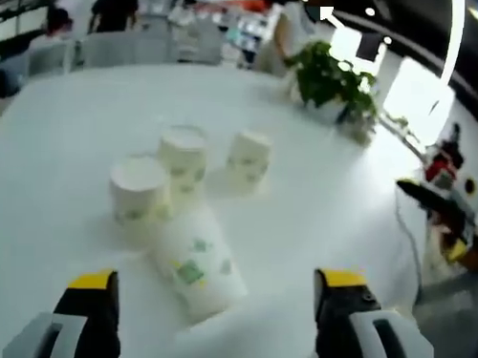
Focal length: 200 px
Along its longest axis, the white paper cup at (249, 161) measures 80 millimetres.
The distance between the camera and the white paper cup at (249, 161) comes out to 258 millimetres.
The estimated width of the white paper cup at (249, 161) is 53 millimetres.
